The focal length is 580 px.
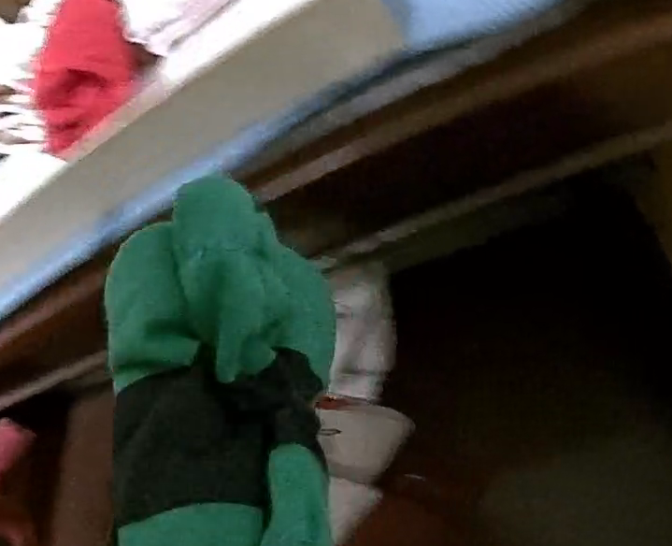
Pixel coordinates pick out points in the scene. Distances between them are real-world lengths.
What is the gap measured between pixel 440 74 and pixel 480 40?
0.016m

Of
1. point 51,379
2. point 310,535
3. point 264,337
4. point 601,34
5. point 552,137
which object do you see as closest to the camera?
point 310,535

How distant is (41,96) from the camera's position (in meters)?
0.227

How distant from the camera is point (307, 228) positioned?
0.632 feet

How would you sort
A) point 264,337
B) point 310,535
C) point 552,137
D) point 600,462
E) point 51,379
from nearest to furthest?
point 310,535
point 264,337
point 552,137
point 600,462
point 51,379

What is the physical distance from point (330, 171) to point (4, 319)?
153 mm

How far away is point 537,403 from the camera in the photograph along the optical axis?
0.783 ft

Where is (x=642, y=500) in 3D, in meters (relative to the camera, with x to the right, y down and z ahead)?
(0.125, 0.078, 0.190)

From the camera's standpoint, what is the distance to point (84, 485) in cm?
34.3

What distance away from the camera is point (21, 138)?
0.285 metres

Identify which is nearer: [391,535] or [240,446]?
[240,446]

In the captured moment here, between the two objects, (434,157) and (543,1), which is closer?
(543,1)

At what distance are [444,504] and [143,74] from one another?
237 mm

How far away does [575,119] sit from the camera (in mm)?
163

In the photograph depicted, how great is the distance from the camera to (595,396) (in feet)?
0.744

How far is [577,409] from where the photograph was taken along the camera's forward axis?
22.8 cm

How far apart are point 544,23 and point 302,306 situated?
107mm

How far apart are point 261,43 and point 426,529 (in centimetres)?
19.2

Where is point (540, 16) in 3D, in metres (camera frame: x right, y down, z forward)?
(0.061, -0.073, 0.144)

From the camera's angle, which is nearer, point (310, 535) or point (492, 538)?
point (310, 535)

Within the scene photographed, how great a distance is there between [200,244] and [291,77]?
0.091m

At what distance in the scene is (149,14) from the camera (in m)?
0.263

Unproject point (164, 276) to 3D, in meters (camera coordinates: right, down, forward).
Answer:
(-0.032, 0.000, 0.104)
